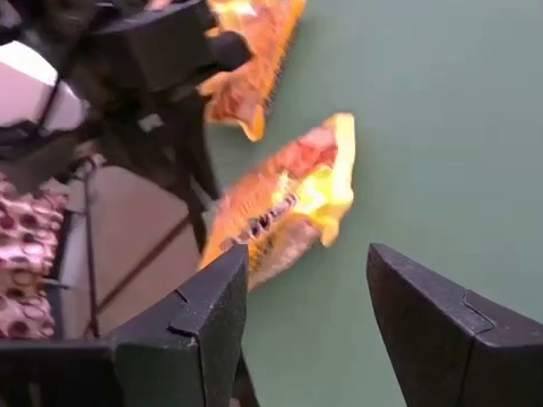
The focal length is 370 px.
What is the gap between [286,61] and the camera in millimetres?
354

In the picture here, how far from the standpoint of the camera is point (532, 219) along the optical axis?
192 millimetres

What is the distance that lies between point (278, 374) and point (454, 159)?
0.190 m

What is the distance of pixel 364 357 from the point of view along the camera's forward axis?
9.06 inches

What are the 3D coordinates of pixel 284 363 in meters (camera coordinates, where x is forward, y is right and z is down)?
(0.265, 0.009, 0.115)

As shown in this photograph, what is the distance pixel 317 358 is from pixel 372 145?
15.5 cm

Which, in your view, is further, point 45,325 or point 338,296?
point 45,325

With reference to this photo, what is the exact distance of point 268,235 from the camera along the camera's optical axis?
22.8 cm

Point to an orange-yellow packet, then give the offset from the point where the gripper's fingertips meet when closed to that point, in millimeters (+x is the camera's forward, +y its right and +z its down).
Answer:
(283, 204), offset (123, -6, -18)

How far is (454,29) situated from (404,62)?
0.038 meters

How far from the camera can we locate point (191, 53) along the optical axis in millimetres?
205

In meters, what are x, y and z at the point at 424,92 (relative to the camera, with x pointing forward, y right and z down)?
(0.254, 0.107, -0.078)

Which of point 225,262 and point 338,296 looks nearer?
point 225,262

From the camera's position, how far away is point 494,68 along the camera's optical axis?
227 millimetres

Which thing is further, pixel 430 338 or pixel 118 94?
pixel 118 94

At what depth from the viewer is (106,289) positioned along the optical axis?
7.090 feet

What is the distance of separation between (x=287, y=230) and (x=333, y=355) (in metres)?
0.092

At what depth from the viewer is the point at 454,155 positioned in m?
0.229
